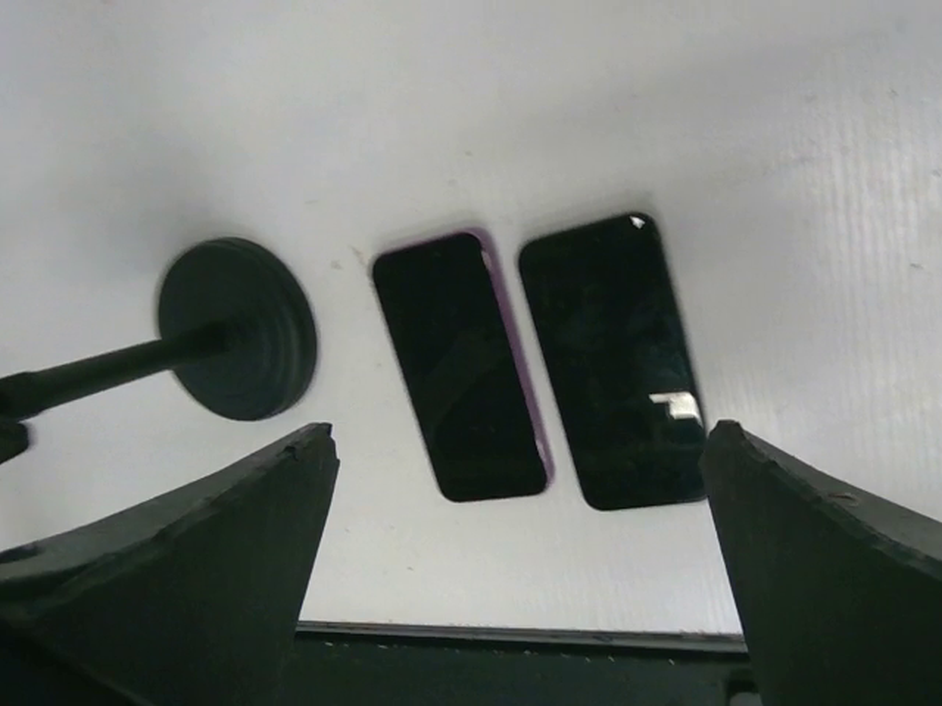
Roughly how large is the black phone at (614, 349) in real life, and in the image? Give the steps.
True size ~ 14.6 cm
Opposite edges: (583, 226), (654, 505)
Size in pixels = sqrt((654 - 583)**2 + (505 - 226)**2) = 288 px
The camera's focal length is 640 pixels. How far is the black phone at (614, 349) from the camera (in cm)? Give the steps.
Distance from the camera = focal length * true size / size in pixels = 640 * 14.6 / 288 = 32.4 cm
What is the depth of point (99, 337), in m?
0.437
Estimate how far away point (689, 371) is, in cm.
30.5
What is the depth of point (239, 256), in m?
0.367
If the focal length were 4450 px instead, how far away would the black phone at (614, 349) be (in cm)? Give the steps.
Distance from the camera = focal length * true size / size in pixels = 4450 * 14.6 / 288 = 225.6 cm
